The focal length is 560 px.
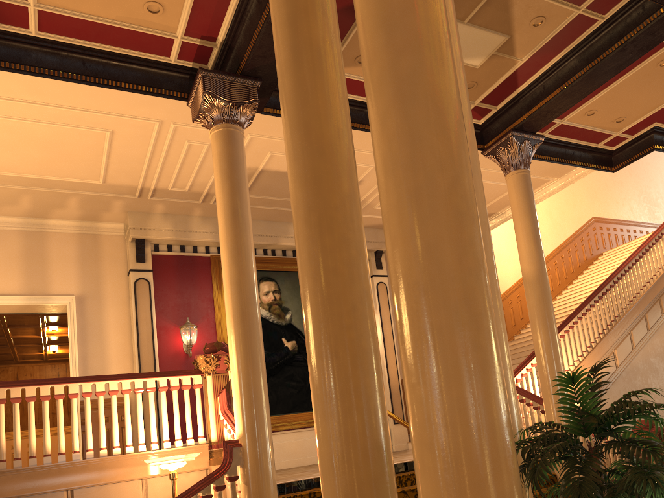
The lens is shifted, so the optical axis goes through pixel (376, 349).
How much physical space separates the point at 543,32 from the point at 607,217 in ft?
39.3

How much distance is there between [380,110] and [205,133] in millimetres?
6540

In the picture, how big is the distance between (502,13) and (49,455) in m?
6.63

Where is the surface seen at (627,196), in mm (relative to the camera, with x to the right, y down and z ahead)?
(7929, -4885, 17964)

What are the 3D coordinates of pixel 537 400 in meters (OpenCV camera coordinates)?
(2.30, 0.73, 8.04)

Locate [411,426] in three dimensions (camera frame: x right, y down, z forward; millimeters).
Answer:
(123, 263, 1925)

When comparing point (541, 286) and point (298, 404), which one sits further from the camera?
point (298, 404)

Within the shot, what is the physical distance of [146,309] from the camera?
9877 mm

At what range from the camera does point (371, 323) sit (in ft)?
8.76

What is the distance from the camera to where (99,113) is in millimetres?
6963

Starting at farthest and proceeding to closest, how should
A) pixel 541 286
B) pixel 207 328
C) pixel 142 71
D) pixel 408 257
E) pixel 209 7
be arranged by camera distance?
1. pixel 207 328
2. pixel 541 286
3. pixel 142 71
4. pixel 209 7
5. pixel 408 257

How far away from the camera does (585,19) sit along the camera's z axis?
6347 mm

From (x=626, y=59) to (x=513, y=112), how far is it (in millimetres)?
1577

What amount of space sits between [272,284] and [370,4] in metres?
9.37

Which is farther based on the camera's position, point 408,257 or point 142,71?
point 142,71

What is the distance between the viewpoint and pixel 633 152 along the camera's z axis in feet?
31.3

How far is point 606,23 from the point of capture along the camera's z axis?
6408 mm

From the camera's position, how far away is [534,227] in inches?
315

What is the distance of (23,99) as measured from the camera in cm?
655

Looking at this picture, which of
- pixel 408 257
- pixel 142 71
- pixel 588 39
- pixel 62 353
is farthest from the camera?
pixel 62 353

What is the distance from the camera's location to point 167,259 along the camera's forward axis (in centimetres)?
1033

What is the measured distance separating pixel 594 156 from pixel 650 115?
3.60ft
